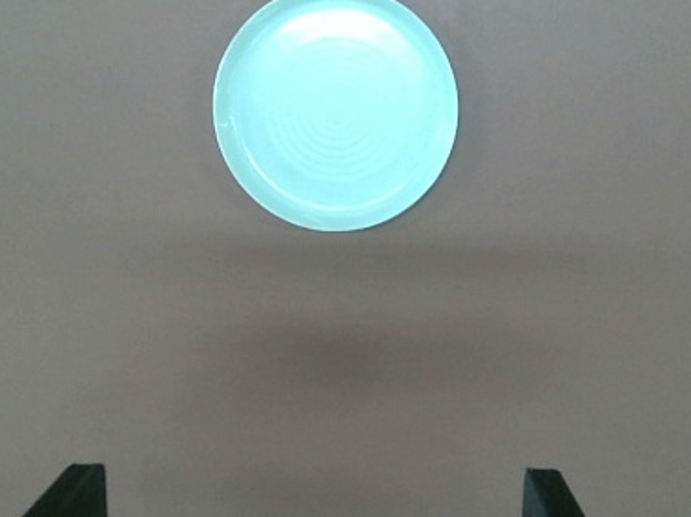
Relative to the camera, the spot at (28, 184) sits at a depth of 57 centimeters.
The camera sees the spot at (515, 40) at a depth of 52 centimeters.
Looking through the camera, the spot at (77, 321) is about 60 centimeters away.
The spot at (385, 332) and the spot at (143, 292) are 20 centimeters apart.
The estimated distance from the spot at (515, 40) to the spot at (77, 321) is 42 centimeters.
